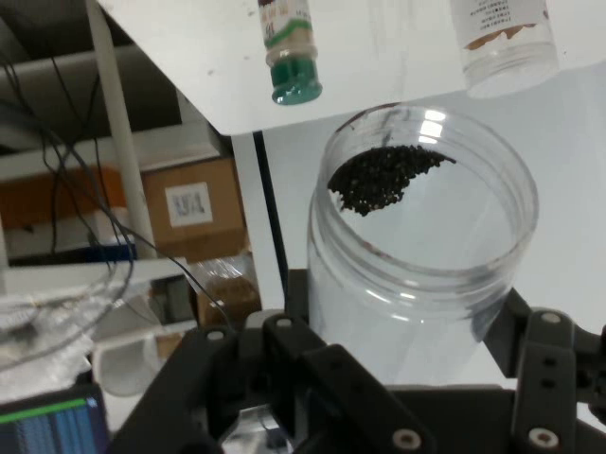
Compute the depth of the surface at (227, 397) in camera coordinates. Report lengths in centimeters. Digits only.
13.7
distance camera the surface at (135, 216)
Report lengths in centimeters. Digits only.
114.1
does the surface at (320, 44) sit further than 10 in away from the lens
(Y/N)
Y
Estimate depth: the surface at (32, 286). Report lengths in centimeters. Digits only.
72.7
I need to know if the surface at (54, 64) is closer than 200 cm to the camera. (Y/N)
Y
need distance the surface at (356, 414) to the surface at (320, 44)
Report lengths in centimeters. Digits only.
53.7
